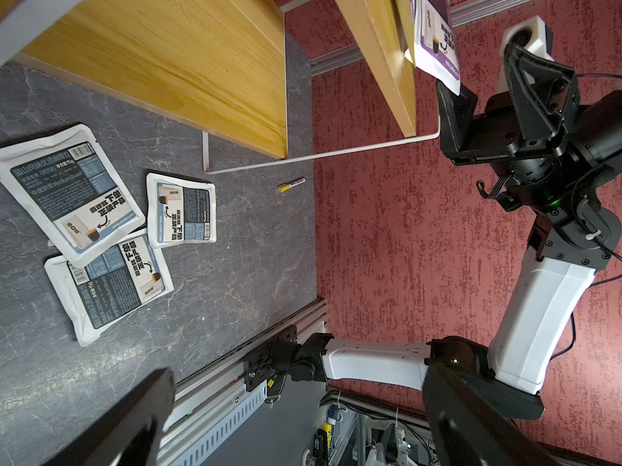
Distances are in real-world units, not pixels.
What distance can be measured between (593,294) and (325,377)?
61.8 cm

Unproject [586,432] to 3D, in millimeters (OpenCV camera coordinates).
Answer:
(620, 420, 623)

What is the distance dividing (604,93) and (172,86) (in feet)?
2.79

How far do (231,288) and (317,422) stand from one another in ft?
1.91

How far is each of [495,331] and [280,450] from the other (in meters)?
0.60

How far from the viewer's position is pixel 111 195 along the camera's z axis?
0.31 m

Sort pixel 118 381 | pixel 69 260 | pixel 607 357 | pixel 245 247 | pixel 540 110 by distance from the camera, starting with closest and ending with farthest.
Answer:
pixel 540 110 < pixel 69 260 < pixel 118 381 < pixel 245 247 < pixel 607 357

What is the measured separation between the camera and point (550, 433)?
2.135ft

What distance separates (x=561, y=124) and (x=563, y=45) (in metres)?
0.58

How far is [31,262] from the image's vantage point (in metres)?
0.25

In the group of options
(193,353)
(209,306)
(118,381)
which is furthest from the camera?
(209,306)

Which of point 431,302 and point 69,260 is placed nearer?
point 69,260

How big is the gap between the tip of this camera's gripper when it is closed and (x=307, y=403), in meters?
0.79

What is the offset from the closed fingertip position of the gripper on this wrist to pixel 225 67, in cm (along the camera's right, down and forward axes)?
(-8.6, -21.3, 17.5)

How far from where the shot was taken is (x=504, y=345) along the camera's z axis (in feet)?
1.23

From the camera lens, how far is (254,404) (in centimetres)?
55.3

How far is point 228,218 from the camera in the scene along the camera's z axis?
497 mm

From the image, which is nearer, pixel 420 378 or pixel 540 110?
pixel 540 110

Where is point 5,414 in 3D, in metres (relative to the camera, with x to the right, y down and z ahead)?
(-0.287, 0.160, 0.233)

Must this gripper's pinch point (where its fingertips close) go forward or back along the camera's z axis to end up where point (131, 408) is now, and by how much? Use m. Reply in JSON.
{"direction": "back", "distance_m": 0.024}

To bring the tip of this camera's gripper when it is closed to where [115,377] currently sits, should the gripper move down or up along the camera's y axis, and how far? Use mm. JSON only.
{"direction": "down", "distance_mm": 120}

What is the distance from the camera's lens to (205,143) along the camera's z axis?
45.1 centimetres

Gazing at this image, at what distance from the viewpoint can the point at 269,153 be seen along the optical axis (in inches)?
13.63

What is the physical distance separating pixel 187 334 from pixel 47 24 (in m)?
0.40

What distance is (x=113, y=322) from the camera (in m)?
0.31

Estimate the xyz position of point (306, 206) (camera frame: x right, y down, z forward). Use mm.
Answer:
(-15, -74, 785)
